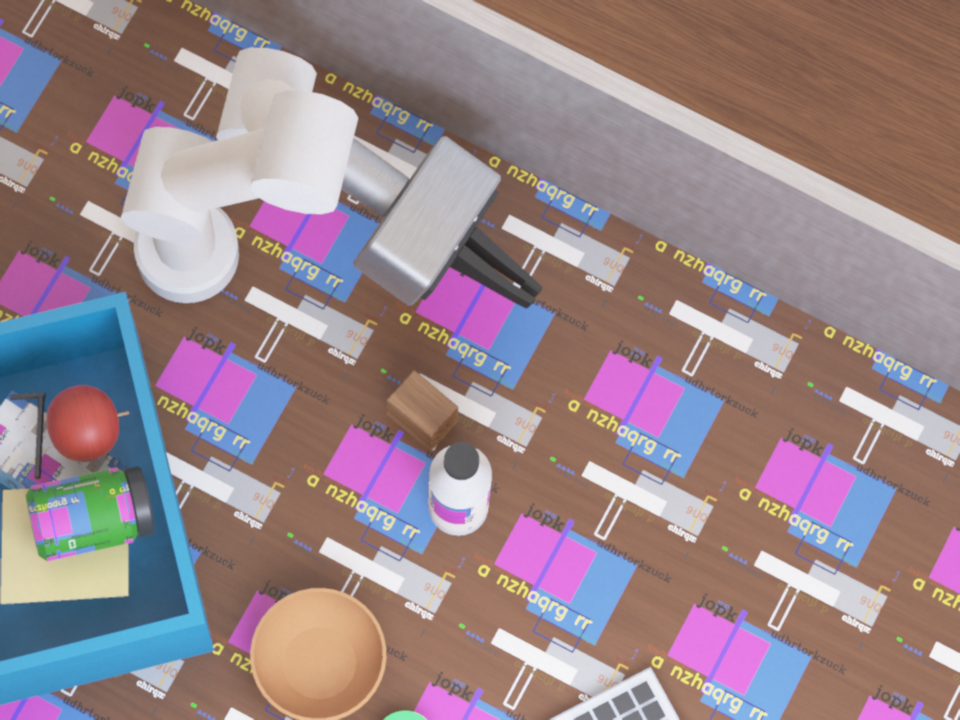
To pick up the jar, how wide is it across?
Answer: Just about 0.2 ft.
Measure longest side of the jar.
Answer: Maybe 0.3 ft.
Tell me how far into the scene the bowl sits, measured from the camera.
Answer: About 8.4 ft.
